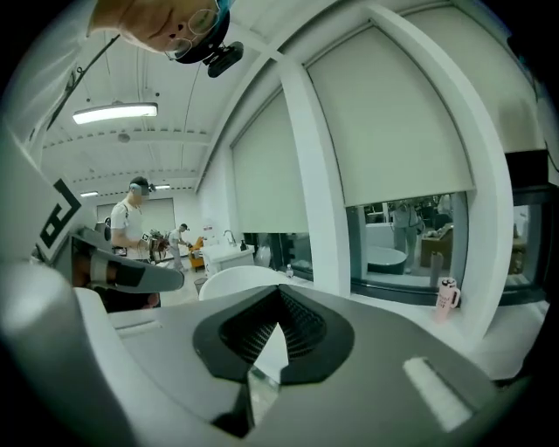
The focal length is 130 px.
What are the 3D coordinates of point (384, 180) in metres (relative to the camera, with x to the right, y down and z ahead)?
(0.625, -0.245, 0.642)

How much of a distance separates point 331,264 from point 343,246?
0.142m

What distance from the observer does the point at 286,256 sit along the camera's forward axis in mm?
1741

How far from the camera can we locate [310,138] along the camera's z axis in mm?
809

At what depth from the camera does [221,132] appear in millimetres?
2080

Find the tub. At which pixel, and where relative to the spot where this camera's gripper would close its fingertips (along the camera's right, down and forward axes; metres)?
(235, 278), offset (-0.417, 0.496, 1.081)

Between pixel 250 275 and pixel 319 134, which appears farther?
pixel 250 275

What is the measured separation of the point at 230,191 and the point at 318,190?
175.3cm

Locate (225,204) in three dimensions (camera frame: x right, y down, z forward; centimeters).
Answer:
(-91.9, -28.9, 217.1)

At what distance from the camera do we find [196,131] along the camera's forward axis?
1.948 m

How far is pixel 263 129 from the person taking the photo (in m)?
1.449

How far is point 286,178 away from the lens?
1.236m

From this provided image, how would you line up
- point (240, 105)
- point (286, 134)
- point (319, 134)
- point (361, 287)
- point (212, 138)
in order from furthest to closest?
point (212, 138)
point (240, 105)
point (286, 134)
point (361, 287)
point (319, 134)

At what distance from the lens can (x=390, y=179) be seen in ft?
2.015

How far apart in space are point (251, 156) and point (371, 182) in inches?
60.84

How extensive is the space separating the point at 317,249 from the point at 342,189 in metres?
0.454

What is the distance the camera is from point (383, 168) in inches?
25.01

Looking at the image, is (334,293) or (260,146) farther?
(260,146)
